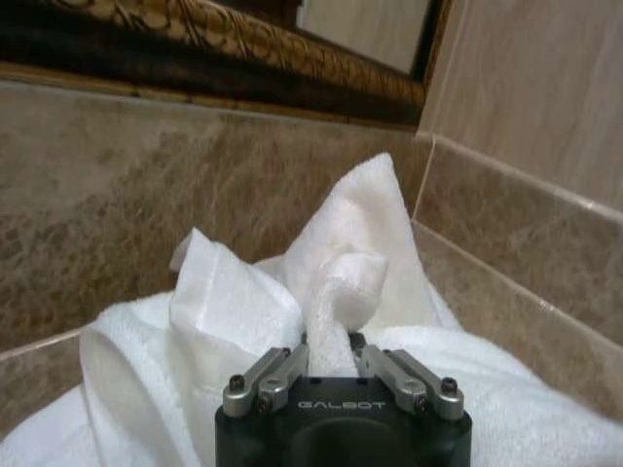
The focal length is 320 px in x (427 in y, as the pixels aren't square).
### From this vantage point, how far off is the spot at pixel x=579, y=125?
41 cm.

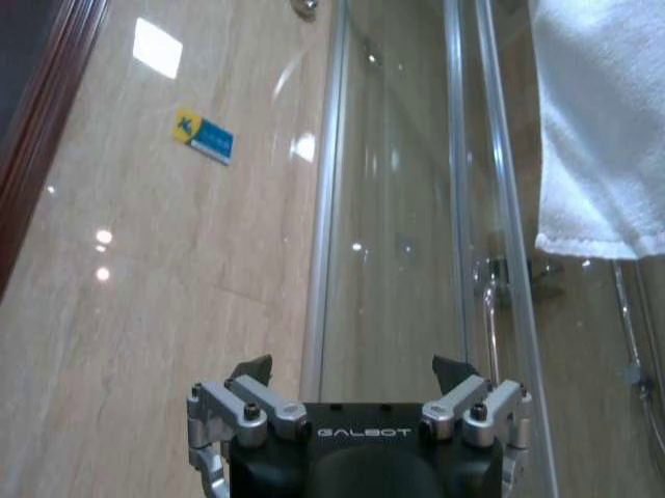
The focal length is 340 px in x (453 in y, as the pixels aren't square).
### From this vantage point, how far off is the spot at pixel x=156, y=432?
56 cm.

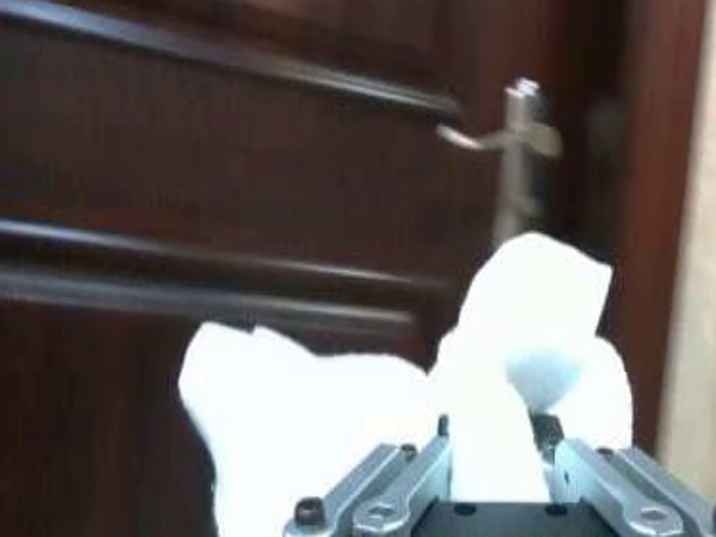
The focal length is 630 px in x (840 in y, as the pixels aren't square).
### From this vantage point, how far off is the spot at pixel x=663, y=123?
52 cm.

